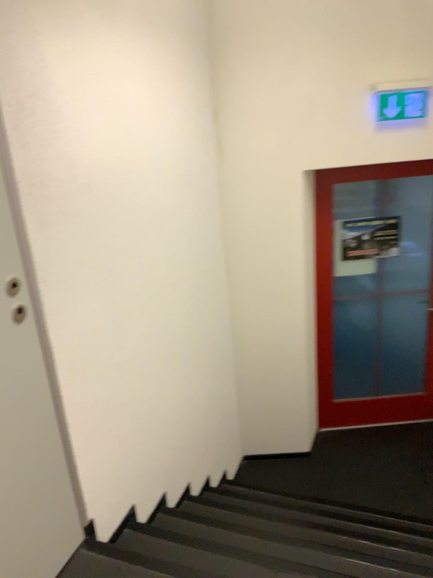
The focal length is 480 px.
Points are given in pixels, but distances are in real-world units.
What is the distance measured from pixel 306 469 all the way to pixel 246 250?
5.44 feet

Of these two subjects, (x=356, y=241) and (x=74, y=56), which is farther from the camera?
(x=356, y=241)

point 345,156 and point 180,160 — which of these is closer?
point 180,160

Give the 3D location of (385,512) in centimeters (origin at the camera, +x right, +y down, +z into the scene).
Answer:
(99, 134, 282)

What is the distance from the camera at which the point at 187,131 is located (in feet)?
7.77

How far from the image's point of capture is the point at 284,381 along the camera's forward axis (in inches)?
135

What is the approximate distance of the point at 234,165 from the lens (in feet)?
9.61

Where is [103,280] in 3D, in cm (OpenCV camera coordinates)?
(-41, -1, 178)

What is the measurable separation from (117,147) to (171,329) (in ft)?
2.97

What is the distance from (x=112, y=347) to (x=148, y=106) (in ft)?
3.28

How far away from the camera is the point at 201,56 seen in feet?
8.15

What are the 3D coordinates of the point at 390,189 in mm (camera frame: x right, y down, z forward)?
(1207, -642, 3344)

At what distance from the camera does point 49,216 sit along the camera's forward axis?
150 centimetres

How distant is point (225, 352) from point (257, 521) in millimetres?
1003

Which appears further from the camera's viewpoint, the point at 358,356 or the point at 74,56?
the point at 358,356

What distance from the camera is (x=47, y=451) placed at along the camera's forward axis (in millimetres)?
1535

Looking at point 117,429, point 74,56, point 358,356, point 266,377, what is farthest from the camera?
point 358,356

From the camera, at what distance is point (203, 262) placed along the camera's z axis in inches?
105

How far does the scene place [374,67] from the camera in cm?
277

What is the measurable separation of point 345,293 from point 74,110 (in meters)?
2.52

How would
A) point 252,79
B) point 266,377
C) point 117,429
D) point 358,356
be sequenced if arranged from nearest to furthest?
1. point 117,429
2. point 252,79
3. point 266,377
4. point 358,356

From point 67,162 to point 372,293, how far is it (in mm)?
2629

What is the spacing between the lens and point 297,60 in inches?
108
